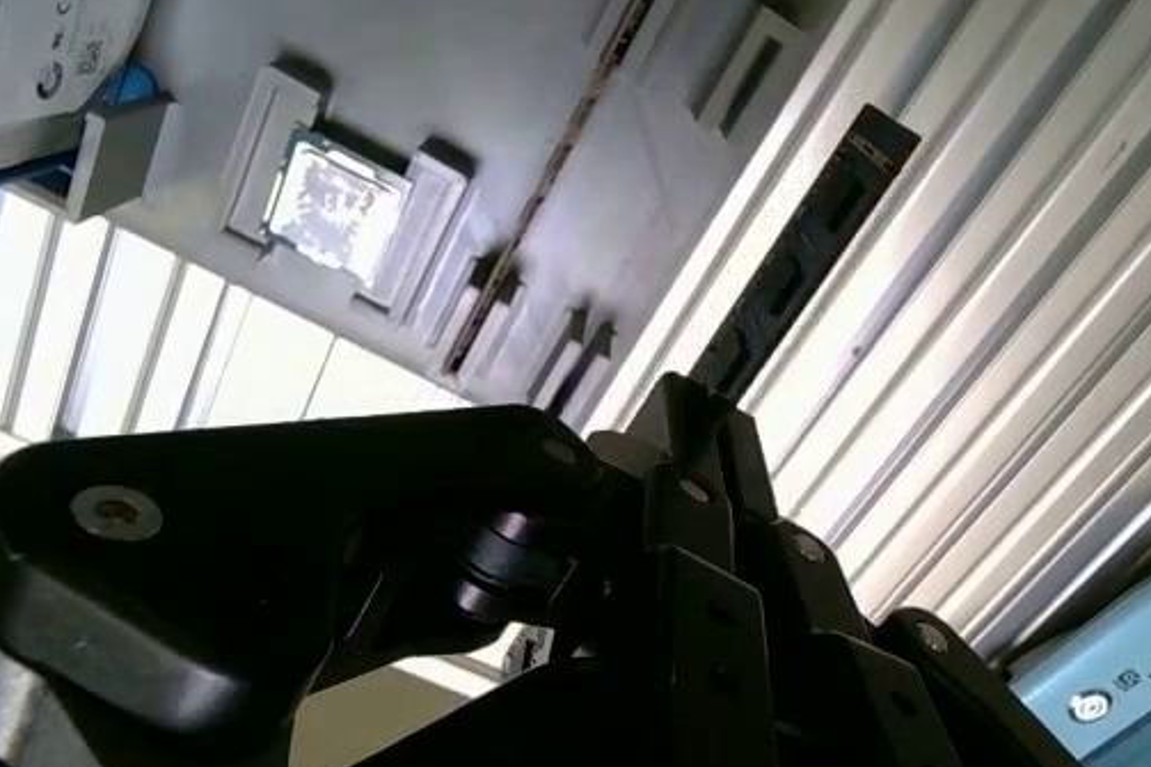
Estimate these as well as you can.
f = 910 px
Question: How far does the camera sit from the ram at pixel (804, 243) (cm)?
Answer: The ram at pixel (804, 243) lies at roughly 14.2 centimeters from the camera.

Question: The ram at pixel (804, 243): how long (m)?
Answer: The length of the ram at pixel (804, 243) is about 0.051 meters.

